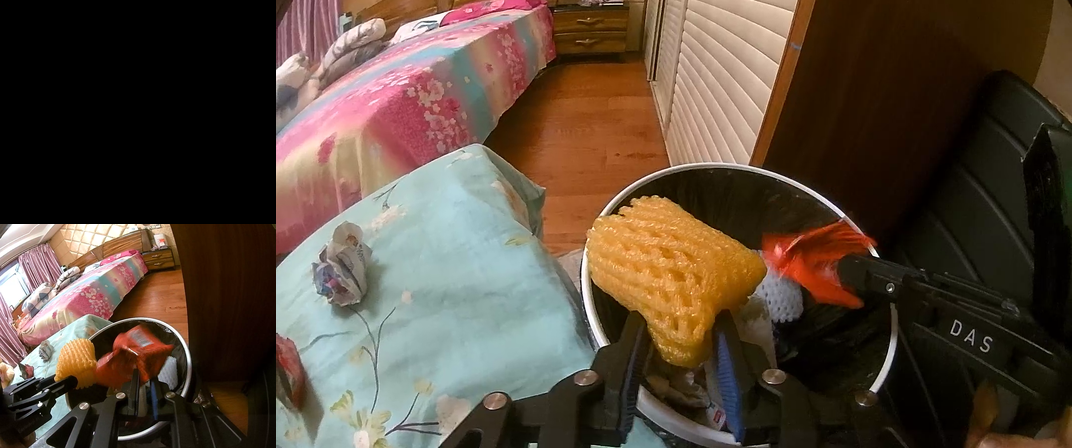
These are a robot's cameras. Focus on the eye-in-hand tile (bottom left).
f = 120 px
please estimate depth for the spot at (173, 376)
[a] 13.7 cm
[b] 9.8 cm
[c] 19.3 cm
[c]

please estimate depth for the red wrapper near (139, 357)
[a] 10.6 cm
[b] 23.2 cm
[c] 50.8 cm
[a]

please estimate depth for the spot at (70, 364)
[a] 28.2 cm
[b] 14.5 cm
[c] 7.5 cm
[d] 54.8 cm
[b]

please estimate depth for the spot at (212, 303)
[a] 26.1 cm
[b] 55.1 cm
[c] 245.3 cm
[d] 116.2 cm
[a]

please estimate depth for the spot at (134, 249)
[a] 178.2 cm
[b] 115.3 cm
[a]

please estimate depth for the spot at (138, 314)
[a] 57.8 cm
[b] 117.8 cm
[b]

